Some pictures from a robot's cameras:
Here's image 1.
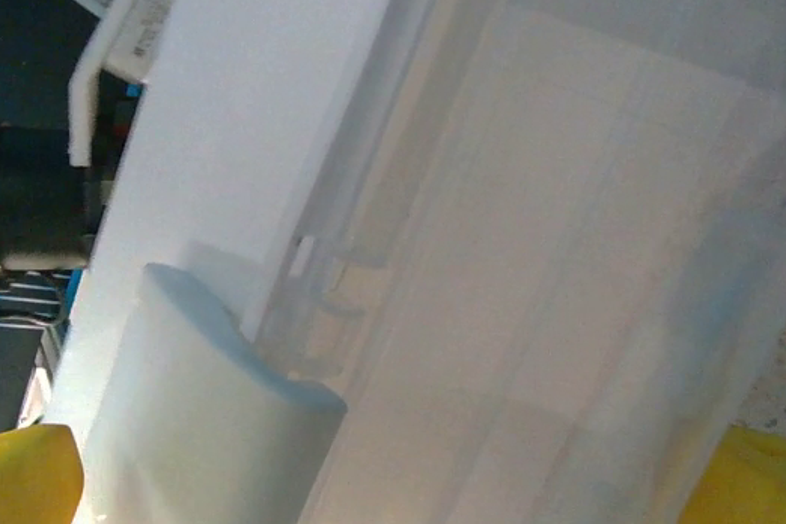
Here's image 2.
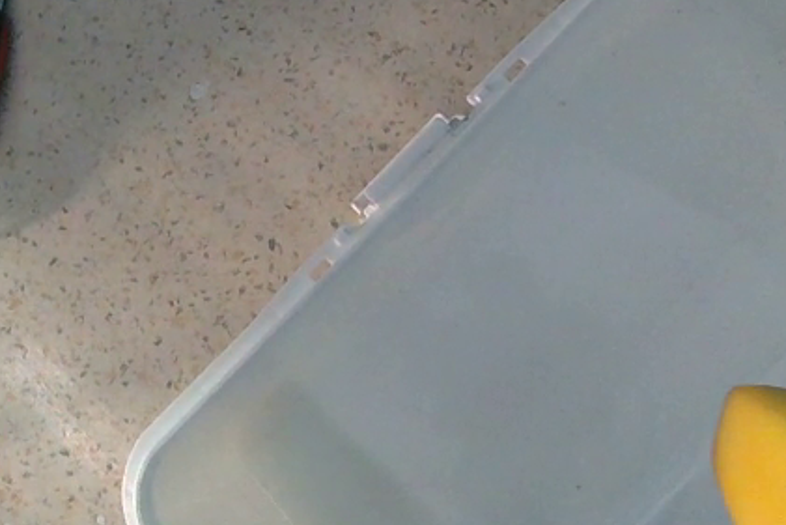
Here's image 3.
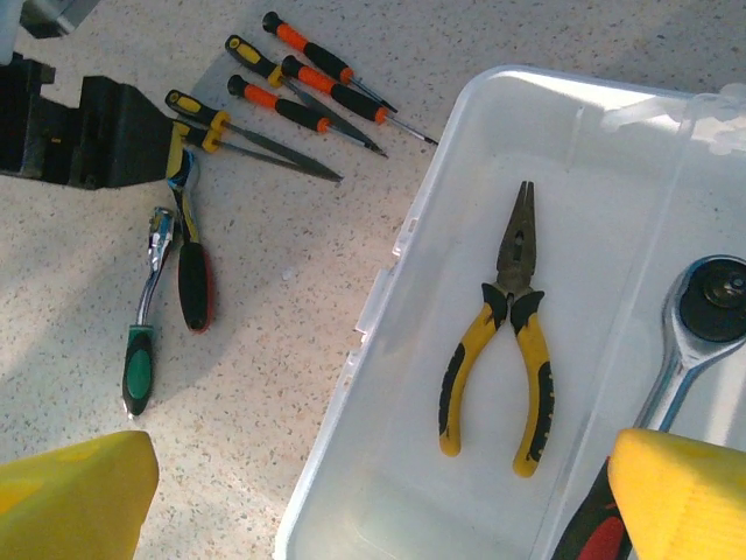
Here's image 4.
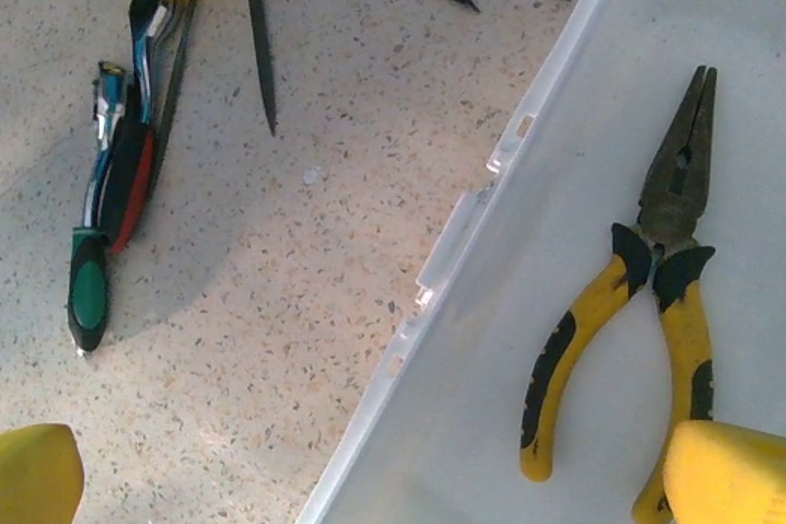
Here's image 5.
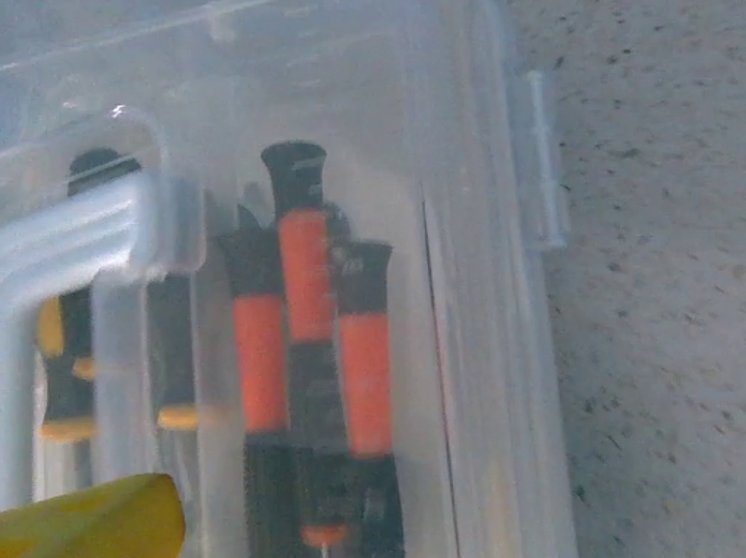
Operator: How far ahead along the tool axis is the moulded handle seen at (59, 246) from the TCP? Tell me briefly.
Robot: 4.3 centimetres forward.
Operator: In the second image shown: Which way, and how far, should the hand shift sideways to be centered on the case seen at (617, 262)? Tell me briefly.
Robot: 9.7 centimetres right or so.
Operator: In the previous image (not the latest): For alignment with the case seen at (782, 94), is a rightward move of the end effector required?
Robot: yep
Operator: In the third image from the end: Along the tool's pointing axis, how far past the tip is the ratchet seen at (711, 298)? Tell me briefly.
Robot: That'd be 7.3 centimetres.
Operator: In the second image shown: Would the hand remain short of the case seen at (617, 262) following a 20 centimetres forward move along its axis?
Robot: nope
